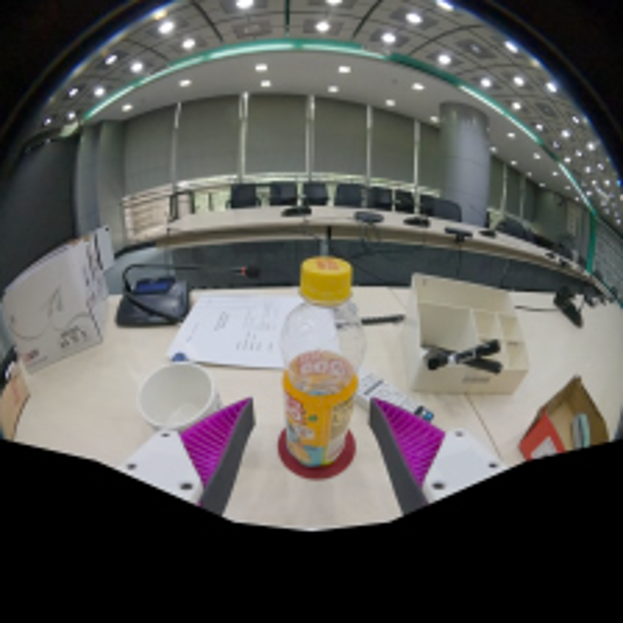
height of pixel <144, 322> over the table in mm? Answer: about 16 mm
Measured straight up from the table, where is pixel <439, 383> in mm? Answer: about 22 mm
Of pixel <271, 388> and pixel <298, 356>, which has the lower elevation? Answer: pixel <271, 388>
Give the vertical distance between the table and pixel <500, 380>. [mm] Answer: about 32 mm
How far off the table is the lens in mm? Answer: about 263 mm
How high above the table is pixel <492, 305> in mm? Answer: about 90 mm
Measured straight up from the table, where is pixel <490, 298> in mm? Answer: about 103 mm
